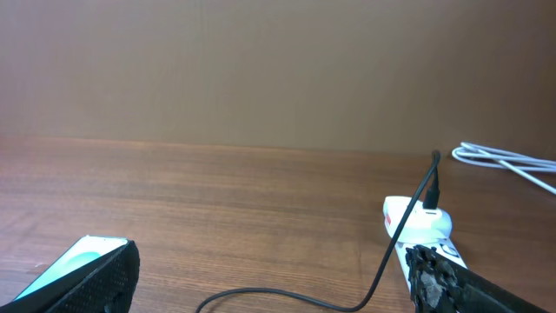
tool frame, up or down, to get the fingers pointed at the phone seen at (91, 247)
down
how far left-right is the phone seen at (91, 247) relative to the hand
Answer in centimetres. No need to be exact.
left by 23
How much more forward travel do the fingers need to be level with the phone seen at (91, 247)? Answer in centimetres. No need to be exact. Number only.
20
